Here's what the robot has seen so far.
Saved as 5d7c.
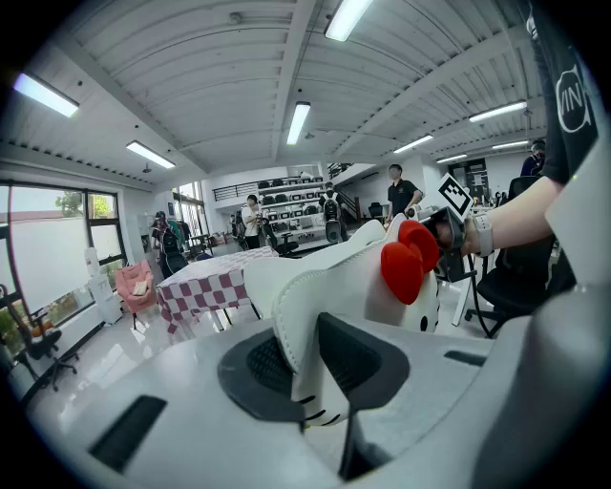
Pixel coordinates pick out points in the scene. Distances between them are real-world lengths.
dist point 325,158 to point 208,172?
11.7 feet

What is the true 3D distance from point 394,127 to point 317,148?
7.1 feet

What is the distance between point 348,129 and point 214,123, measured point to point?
9.5 feet

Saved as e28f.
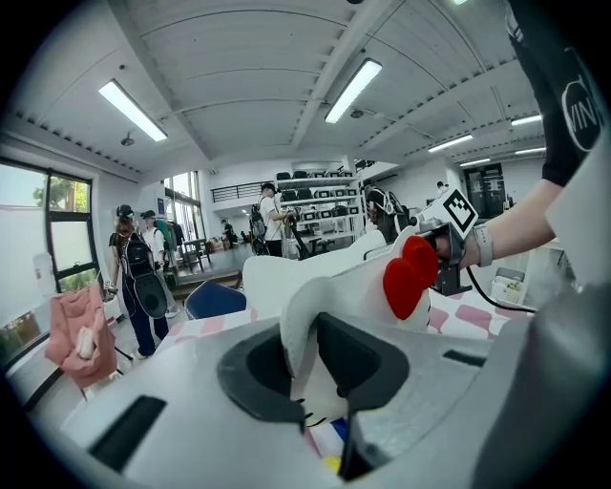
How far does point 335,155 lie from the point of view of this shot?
11.3 feet

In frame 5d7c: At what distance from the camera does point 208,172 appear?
11.2 feet

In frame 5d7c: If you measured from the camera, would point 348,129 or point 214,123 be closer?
Point 214,123

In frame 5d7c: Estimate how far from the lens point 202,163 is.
10.0 feet

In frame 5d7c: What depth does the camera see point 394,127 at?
8.7 feet

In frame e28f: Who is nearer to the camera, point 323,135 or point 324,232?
Point 323,135

